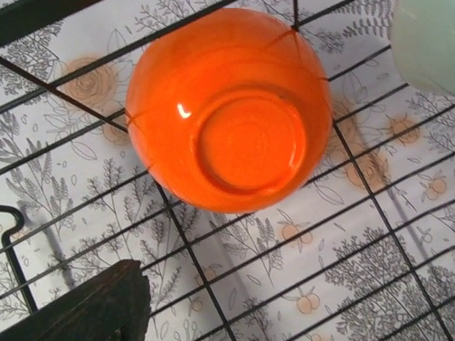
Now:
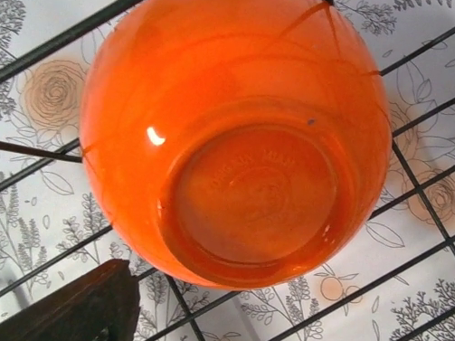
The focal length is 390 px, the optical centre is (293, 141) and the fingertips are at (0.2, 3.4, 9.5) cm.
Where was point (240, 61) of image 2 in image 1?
[238, 62]
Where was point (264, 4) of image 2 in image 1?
[252, 28]
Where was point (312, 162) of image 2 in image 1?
[281, 123]
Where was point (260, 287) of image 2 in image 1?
[245, 208]
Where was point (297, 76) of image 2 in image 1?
[273, 72]
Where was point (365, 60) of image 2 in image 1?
[318, 69]
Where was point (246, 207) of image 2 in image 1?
[241, 149]
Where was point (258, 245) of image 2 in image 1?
[246, 173]
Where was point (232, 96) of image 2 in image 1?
[235, 81]
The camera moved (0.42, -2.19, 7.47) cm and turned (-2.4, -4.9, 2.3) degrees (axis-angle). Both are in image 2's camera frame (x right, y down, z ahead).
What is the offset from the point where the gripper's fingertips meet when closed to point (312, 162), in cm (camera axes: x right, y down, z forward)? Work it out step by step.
Match in image 1: (281, 123)
Lens distortion: small
With the camera's turn undone = (281, 123) rotated by (2.4, 4.9, -2.3) degrees = (313, 106)
Disparity in y = 106 - 162 = -56 px
Pixels from centre = 106 - 141 = -35 px
Depth = (focal length · move down - pixels from centre · move ahead) / disparity = (390 · (-2.19) - (-35) · 7.47) / (-56) = (-854.1 - (-261.45)) / (-56) = -592.65 / (-56) = 10.6 cm
Right of the camera = (x - centre x) · depth / focal length = (312 - 293) · 10.6 / 390 = 0.5 cm
Down from the camera = (y - centre y) · depth / focal length = (162 - 141) · 10.6 / 390 = 0.6 cm
From the fingertips = (right, down, depth) - fingertips = (0.5, 0.6, 10.6) - (0.2, 3.4, 9.5) = (0.3, -2.8, 1.1) cm
Between the fingers? no
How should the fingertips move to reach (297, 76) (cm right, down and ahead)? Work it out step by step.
Match in image 1: (273, 72)
Lens distortion: small
With the camera's turn undone = (273, 72) rotated by (2.4, 4.9, -2.3) degrees = (303, 55)
Disparity in y = 55 - 76 = -21 px
Pixels from centre = 55 - 141 = -86 px
Depth = (focal length · move down - pixels from centre · move ahead) / disparity = (390 · (-2.19) - (-86) · 7.47) / (-21) = (-854.1 - (-642.42)) / (-21) = -211.68 / (-21) = 10.1 cm
Right of the camera = (x - centre x) · depth / focal length = (297 - 293) · 10.1 / 390 = 0.1 cm
Down from the camera = (y - centre y) · depth / focal length = (76 - 141) · 10.1 / 390 = -1.7 cm
From the fingertips = (right, down, depth) - fingertips = (0.1, -1.7, 10.1) - (0.2, 3.4, 9.5) = (-0.1, -5.1, 0.6) cm
Between the fingers? no
